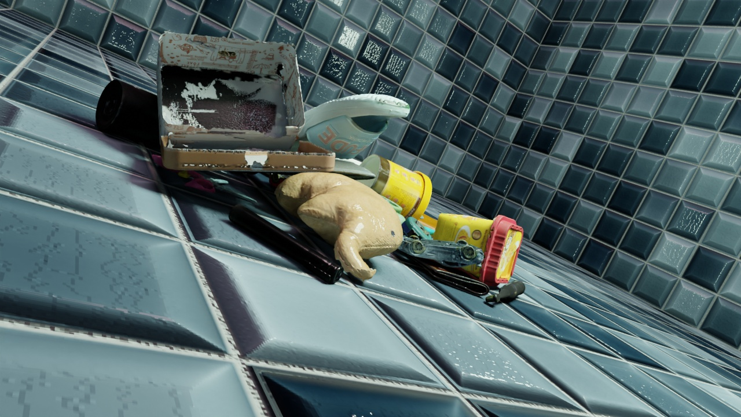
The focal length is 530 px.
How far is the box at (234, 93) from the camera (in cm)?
64.5
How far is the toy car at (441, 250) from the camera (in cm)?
74.7
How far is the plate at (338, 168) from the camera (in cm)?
76.4
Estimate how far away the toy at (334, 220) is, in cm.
62.5
